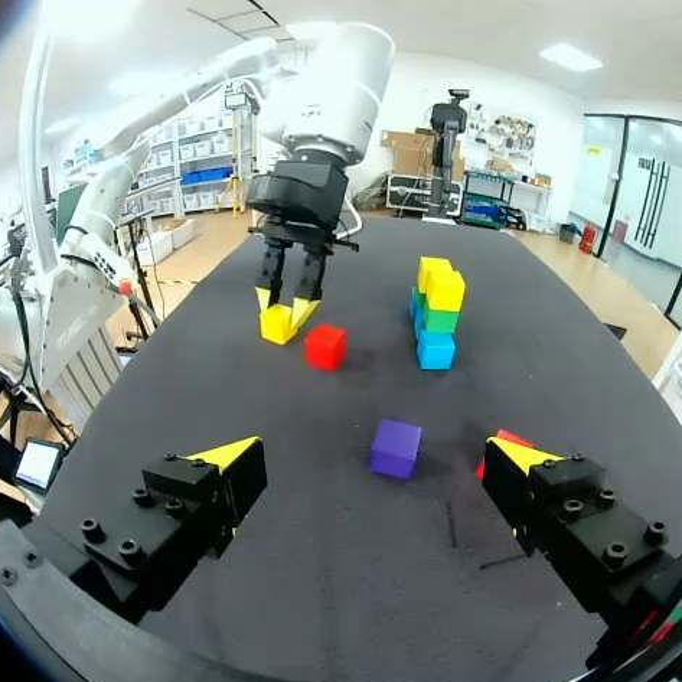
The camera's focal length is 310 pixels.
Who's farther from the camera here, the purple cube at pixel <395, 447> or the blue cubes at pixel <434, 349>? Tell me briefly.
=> The more distant is the blue cubes.
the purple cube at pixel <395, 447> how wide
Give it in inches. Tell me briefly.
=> 1.2 inches or so.
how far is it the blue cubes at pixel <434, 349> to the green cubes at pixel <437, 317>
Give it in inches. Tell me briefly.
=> It comes to 1.2 inches.
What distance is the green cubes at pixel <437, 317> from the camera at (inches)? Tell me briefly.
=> Its depth is about 11.4 inches.
